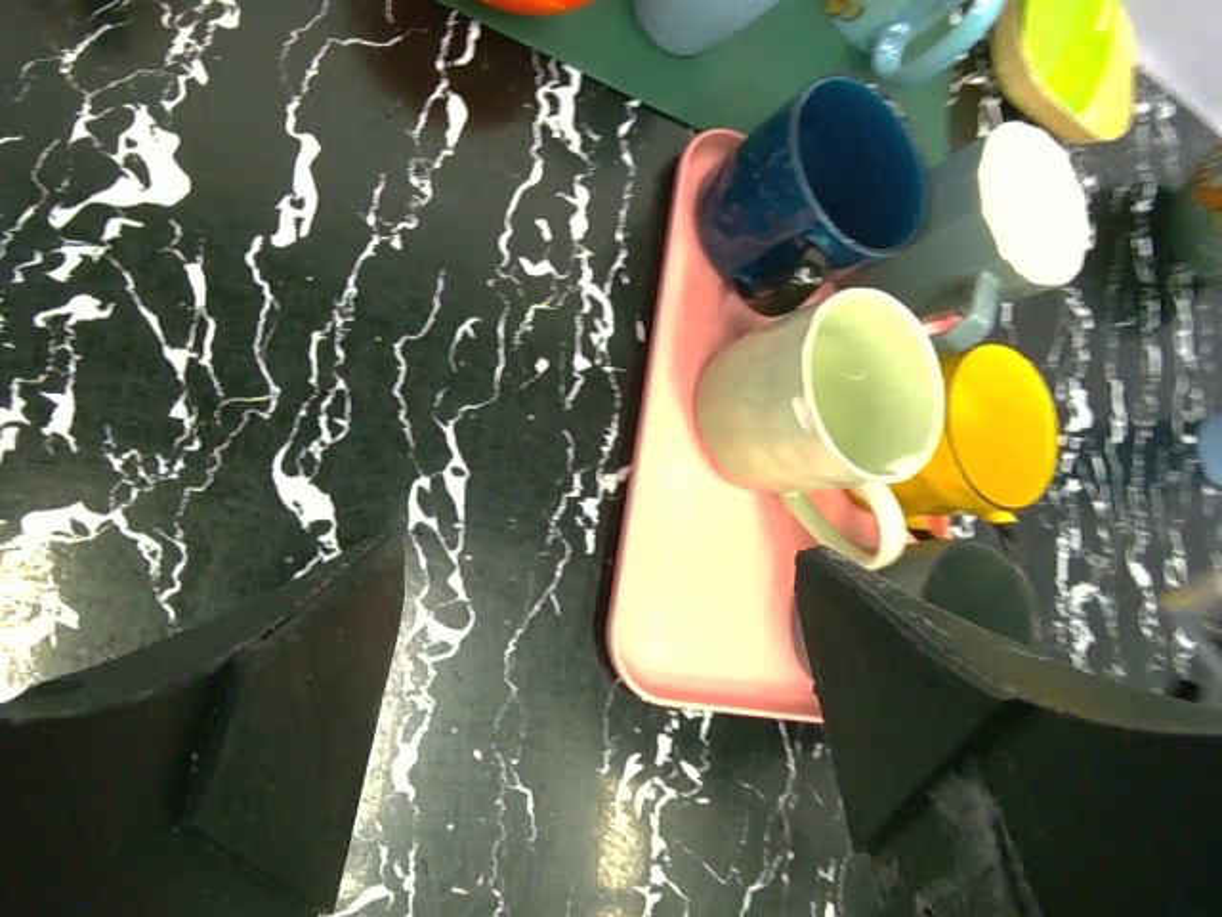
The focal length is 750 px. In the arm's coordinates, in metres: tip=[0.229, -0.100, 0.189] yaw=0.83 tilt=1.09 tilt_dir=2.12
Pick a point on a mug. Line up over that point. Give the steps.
Mug: at (850, 421)
Spot straight below the gripper: (403, 568)
Offset right in the image ≈ 0.200 m
Offset up in the image ≈ 0.073 m
Image right, in the arm's axes = (cos(yaw), sin(yaw)) = (cos(0.83), sin(0.83)) = (0.675, 0.738)
Image up, in the arm's axes = (-sin(yaw), cos(yaw)) = (-0.738, 0.675)
Move = offset right × image right + offset up × image up = 0.200 × (0.675, 0.738) + 0.073 × (-0.738, 0.675) = (0.081, 0.197) m
New position = tip + move = (0.229, -0.100) + (0.081, 0.197) = (0.310, 0.097) m
Length of the move = √(0.081² + 0.197²) = 0.213 m
Lined up before moving (within 0.02 m)? 0.213 ≥ 0.02, so no
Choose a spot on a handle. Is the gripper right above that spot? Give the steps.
Handle: at (892, 533)
Spot straight below the gripper: (403, 568)
Offset right in the image ≈ 0.200 m
Offset up in the image ≈ 0.017 m
Image right, in the arm's axes = (cos(yaw), sin(yaw)) = (cos(0.83), sin(0.83)) = (0.675, 0.738)
Image up, in the arm's axes = (-sin(yaw), cos(yaw)) = (-0.738, 0.675)
Move = offset right × image right + offset up × image up = 0.200 × (0.675, 0.738) + 0.017 × (-0.738, 0.675) = (0.122, 0.159) m
New position = tip + move = (0.229, -0.100) + (0.122, 0.159) = (0.351, 0.059) m
Length of the move = √(0.122² + 0.159²) = 0.200 m
Lined up (within 0.02 m)? 0.200 ≥ 0.02, so no
